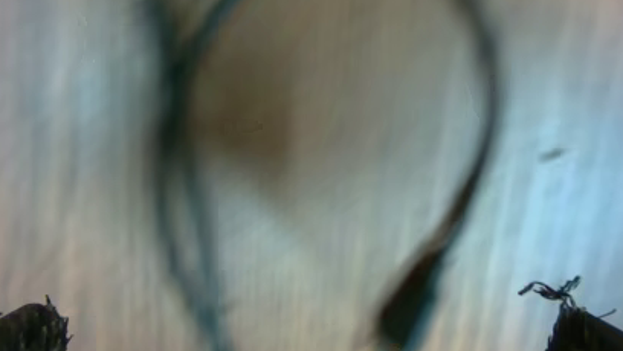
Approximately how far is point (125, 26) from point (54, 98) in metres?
0.031

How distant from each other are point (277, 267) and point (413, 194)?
5.2 centimetres

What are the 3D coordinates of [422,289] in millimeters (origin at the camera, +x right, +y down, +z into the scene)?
(39, 40, 178)

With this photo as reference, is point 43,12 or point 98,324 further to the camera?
point 98,324

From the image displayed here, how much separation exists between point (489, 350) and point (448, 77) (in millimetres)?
105

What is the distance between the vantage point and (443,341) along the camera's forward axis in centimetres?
18.6

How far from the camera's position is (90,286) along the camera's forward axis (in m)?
0.166

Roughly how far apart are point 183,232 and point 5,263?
5.8 centimetres

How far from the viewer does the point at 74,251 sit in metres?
0.162

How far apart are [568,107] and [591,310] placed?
0.081 m

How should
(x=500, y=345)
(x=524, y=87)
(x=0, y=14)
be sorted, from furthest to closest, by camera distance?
(x=500, y=345) > (x=524, y=87) > (x=0, y=14)

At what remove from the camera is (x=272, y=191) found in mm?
162

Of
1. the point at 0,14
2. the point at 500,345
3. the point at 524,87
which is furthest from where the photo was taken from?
the point at 500,345

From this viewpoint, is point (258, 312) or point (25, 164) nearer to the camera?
point (25, 164)

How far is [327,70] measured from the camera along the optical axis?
0.152 meters

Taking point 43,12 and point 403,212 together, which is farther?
point 403,212

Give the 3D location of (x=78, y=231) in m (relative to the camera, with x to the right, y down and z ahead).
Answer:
(-0.075, 0.018, 0.160)

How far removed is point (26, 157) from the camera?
151 mm

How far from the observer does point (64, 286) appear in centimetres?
16.5

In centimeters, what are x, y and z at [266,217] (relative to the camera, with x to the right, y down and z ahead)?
(-1.5, 1.4, 16.4)

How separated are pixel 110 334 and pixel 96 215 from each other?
0.143 feet

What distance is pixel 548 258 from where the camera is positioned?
18.0cm

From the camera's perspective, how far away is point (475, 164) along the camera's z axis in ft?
0.544
